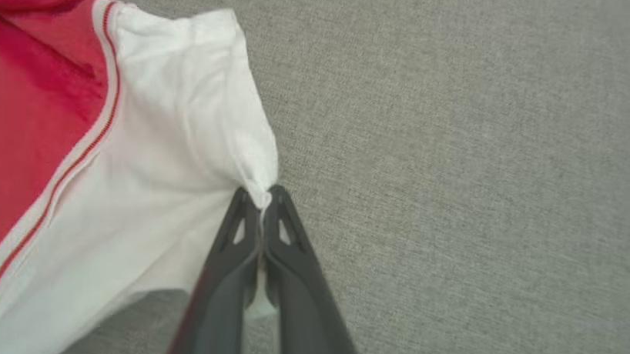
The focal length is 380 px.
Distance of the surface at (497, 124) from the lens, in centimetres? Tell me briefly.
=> The z-distance from the camera to the surface at (497, 124) is 20.3 centimetres.
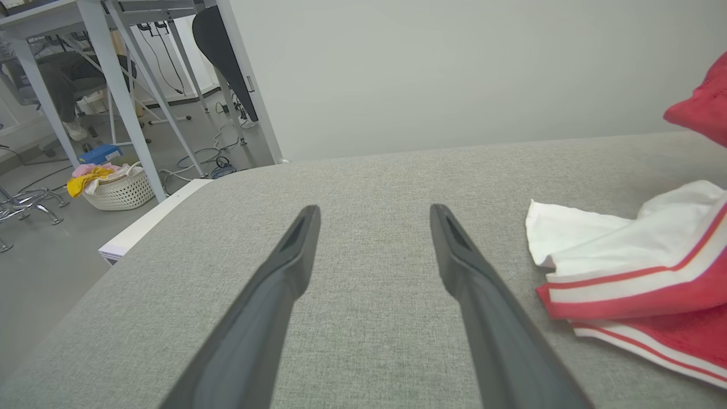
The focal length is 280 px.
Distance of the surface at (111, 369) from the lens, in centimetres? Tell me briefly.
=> The z-distance from the camera to the surface at (111, 369) is 19.9 centimetres.
